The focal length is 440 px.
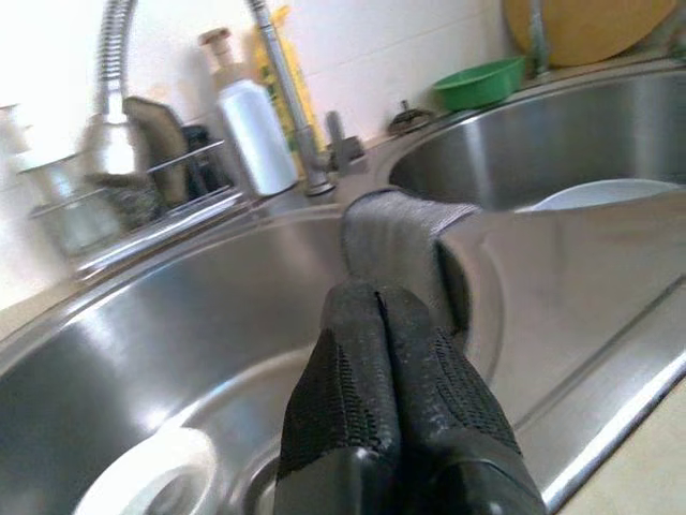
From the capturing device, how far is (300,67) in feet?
1.869

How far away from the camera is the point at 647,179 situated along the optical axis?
1.771 ft

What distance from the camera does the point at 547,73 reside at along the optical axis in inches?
26.42

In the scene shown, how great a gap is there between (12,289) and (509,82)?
0.666m

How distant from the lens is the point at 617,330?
175mm

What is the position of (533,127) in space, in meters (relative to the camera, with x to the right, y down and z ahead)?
(0.260, -0.177, 0.597)

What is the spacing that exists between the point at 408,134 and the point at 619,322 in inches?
18.74

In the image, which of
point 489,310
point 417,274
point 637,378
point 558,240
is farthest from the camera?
point 417,274

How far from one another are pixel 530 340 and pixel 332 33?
0.531 m

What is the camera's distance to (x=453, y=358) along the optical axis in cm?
6.7

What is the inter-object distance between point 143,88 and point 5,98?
12.5cm

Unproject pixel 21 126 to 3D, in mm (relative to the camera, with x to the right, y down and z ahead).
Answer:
(-300, -119, 399)

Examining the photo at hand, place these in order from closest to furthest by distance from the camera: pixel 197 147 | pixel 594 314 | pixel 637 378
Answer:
1. pixel 637 378
2. pixel 594 314
3. pixel 197 147

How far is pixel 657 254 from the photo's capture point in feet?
0.694

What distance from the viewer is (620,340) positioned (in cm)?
17.0

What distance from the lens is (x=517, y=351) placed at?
0.184 m

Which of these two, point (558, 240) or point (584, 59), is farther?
point (584, 59)

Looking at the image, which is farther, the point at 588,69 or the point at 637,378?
the point at 588,69

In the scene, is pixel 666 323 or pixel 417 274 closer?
pixel 666 323

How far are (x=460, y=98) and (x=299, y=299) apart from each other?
0.381 meters

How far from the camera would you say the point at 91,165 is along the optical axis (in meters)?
0.249

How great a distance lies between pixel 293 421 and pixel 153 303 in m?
0.413

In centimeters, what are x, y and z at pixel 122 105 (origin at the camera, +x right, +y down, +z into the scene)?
(-13.8, -9.3, 26.7)
